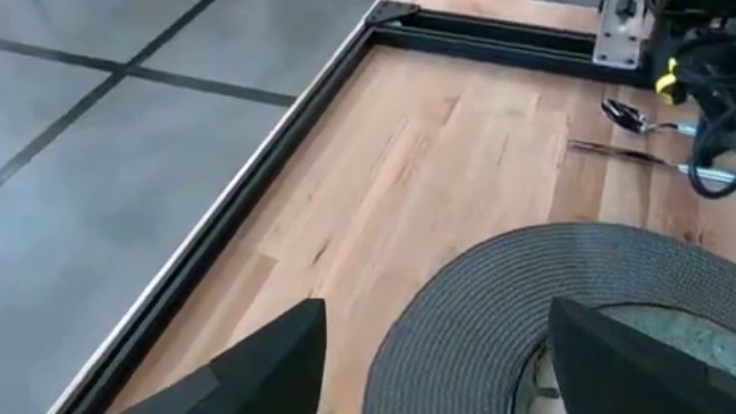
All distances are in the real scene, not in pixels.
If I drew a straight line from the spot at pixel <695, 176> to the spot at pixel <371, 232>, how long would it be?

31.3 centimeters

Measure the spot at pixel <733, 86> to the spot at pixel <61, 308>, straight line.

156.0 centimeters

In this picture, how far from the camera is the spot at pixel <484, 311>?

41.5 centimeters

